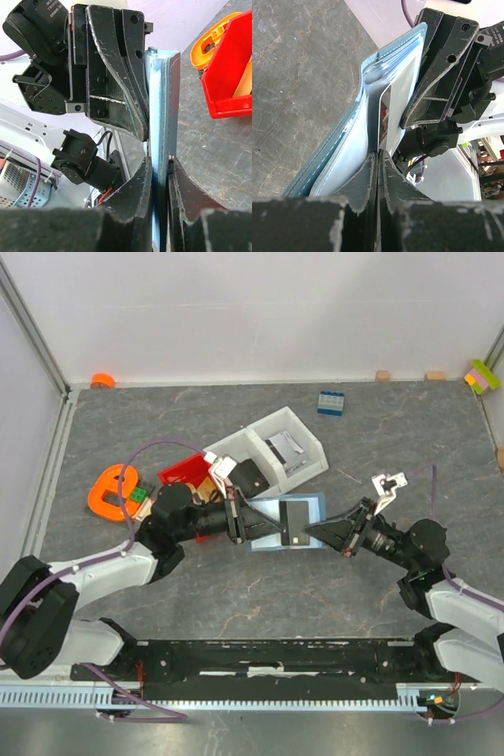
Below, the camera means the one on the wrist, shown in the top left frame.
Question: point column 171, row 15 or the red bin @ column 227, row 79 nearer to camera
Answer: red bin @ column 227, row 79

Question: What distance separates point column 138, row 33 from the camera? In centimetres, please. Just the number.
Answer: 23.0

Question: Is point column 79, row 130 at less than 100 centimeters from the camera?
Answer: Yes

Question: Point column 138, row 3 or point column 90, row 82, farther from camera?
Answer: point column 138, row 3

Question: Compute the depth of point column 46, row 156 in camera coordinates. In centimetres, please. Just the number.
Answer: 50.4

Question: what depth is point column 19, row 123 at
In centimetres, please. Just the number.
Answer: 49.4

Question: Determine the distance from the red bin @ column 227, row 79 to point column 171, row 15. In centimetres, please. Just the number.
Answer: 42.1

